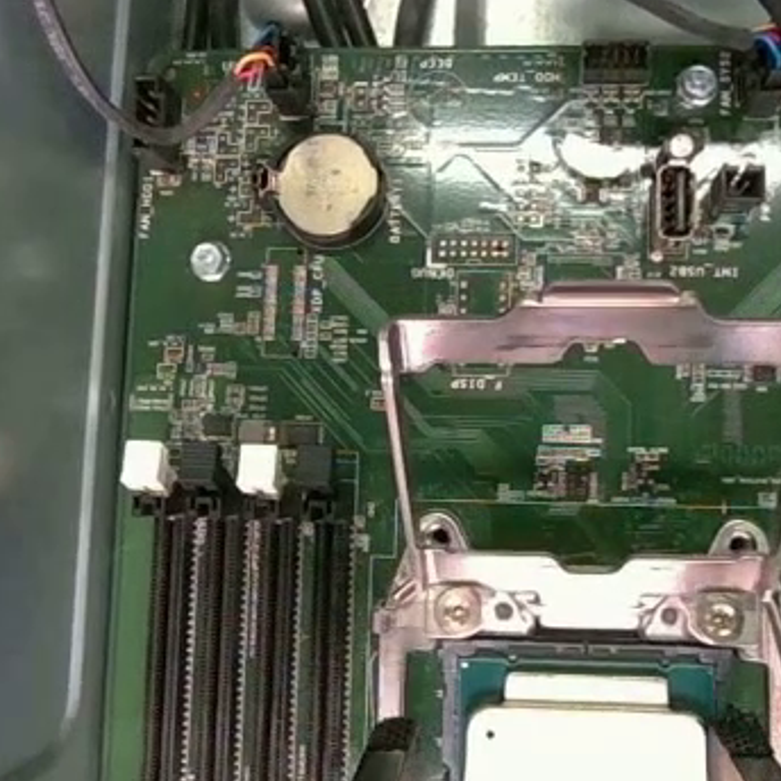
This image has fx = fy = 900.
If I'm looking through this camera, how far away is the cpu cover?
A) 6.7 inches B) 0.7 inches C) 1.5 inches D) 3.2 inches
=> A
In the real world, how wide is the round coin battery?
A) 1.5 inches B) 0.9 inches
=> B
